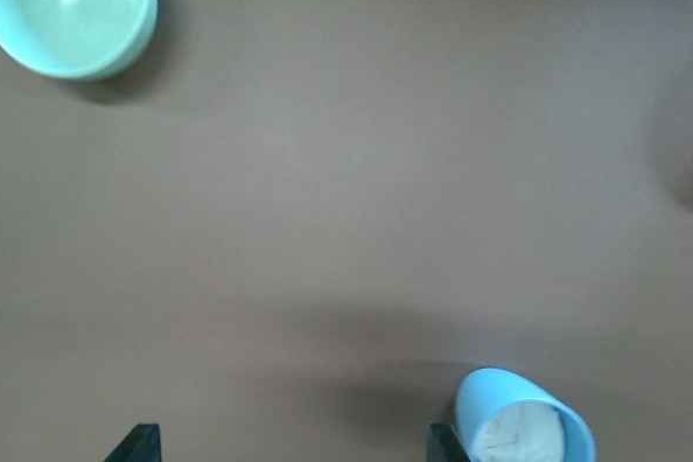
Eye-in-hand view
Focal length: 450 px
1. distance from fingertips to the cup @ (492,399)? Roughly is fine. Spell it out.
Twenty-two centimetres
